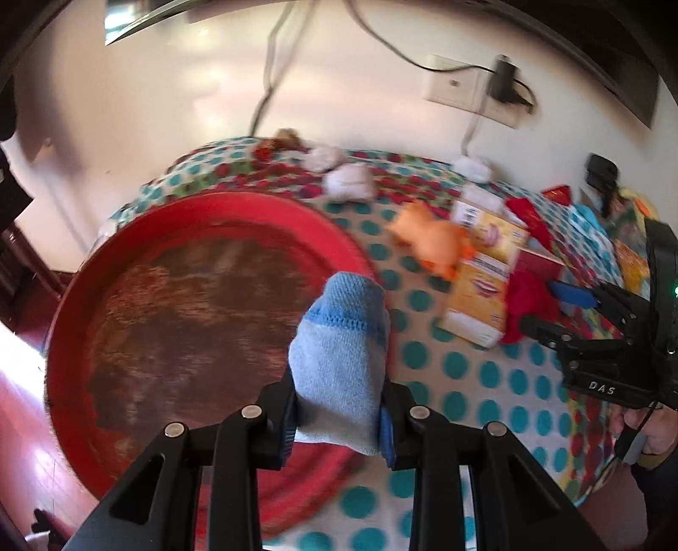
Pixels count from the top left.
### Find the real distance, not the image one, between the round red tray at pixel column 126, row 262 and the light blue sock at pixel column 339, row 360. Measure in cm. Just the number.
29.6

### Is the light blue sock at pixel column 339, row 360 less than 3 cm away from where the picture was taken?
No.

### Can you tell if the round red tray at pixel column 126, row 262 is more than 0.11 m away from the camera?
Yes.

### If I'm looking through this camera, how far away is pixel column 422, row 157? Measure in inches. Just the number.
15.9

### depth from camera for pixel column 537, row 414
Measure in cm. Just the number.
15.9

